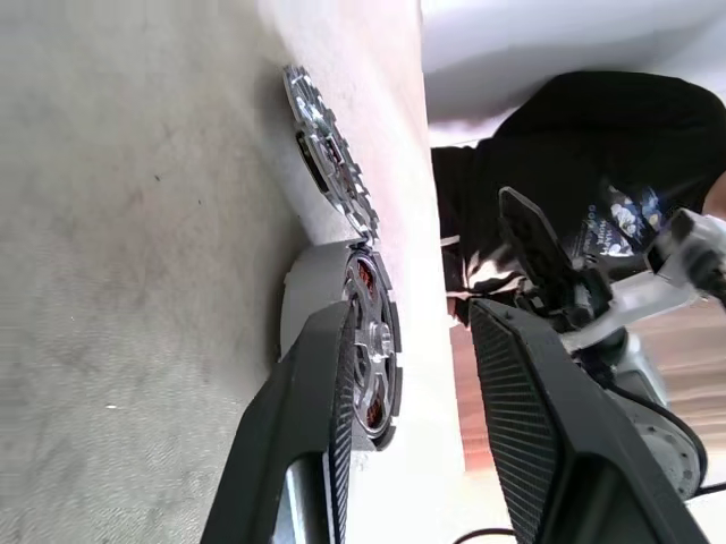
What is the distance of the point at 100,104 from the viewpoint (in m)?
0.103

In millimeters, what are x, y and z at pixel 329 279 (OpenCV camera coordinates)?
(-13, 2, 161)

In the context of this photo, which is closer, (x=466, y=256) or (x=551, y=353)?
(x=551, y=353)

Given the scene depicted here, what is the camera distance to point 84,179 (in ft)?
0.318

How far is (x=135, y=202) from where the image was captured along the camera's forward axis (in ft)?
0.360

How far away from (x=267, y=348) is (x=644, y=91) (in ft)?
3.112

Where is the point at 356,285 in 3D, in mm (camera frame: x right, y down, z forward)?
(-3, 4, 169)

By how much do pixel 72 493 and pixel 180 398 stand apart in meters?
0.034

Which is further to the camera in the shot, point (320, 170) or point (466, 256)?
point (466, 256)

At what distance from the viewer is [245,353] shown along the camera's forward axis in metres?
0.146

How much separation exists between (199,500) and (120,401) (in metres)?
0.038

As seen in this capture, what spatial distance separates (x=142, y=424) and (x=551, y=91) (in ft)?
3.074

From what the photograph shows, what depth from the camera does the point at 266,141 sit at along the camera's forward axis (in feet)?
0.579

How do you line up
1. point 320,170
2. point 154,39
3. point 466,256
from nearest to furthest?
point 154,39 < point 320,170 < point 466,256

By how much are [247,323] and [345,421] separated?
83 millimetres

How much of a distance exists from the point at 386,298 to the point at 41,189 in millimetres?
139

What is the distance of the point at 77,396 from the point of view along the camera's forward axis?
0.297 ft

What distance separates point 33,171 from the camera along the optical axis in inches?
3.41

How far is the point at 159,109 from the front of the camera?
12.2 cm

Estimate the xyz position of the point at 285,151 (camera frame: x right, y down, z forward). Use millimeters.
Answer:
(-34, -53, 191)

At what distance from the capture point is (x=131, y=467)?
0.101 meters

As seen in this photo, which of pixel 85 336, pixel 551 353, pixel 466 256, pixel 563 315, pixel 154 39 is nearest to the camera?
pixel 551 353

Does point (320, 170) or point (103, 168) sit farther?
point (320, 170)
